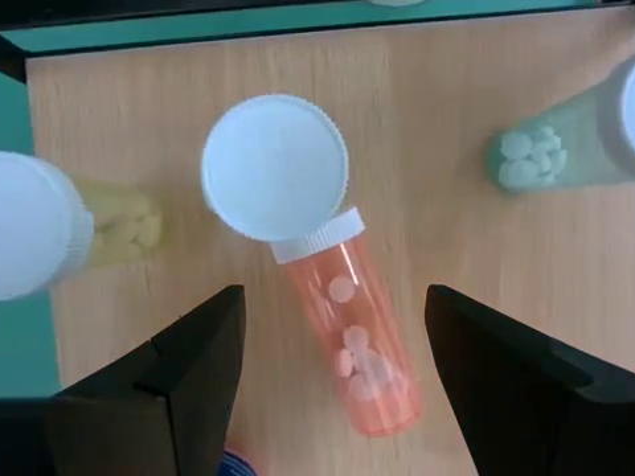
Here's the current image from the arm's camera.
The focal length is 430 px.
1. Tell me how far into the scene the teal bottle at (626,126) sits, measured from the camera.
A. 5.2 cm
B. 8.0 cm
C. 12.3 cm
B. 8.0 cm
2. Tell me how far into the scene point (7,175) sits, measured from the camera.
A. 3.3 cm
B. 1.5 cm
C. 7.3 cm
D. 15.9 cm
C. 7.3 cm
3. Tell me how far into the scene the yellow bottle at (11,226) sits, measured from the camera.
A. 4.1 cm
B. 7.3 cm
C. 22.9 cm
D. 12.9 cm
B. 7.3 cm
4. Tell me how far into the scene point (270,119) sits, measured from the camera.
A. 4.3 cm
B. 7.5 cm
B. 7.5 cm
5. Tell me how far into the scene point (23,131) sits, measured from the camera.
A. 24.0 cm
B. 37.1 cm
A. 24.0 cm
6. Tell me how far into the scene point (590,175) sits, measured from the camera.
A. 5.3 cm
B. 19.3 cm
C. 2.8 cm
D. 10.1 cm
D. 10.1 cm
